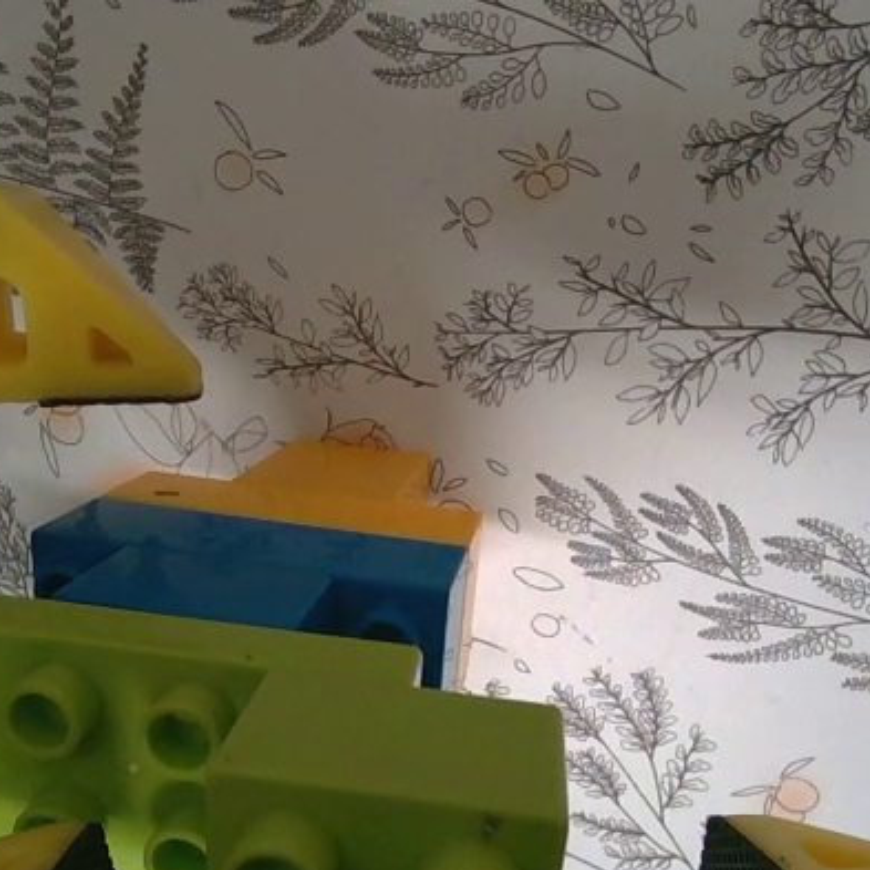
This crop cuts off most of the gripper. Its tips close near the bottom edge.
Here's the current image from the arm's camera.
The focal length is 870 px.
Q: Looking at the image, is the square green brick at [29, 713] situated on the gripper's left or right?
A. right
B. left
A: B.
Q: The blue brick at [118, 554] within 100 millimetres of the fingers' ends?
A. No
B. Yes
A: B.
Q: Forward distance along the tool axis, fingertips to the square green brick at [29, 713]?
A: 1.1 centimetres
